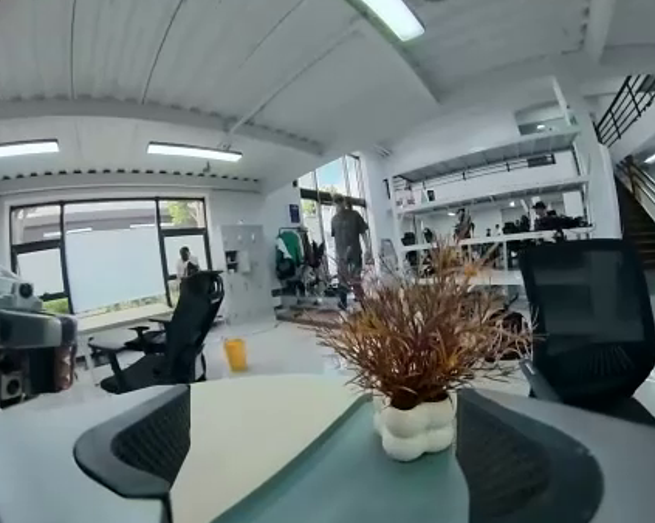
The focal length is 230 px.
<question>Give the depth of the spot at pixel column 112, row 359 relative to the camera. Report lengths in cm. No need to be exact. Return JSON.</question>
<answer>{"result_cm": 87}</answer>
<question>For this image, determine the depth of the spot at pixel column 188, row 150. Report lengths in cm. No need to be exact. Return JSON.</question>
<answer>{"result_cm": 242}</answer>
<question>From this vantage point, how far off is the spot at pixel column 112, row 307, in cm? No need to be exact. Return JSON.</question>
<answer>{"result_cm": 305}</answer>
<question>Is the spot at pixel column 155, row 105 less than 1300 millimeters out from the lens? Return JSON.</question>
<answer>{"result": false}</answer>
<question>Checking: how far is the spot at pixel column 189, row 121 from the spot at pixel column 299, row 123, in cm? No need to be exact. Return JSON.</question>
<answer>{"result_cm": 144}</answer>
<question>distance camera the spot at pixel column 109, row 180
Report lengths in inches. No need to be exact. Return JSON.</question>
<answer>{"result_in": 112}</answer>
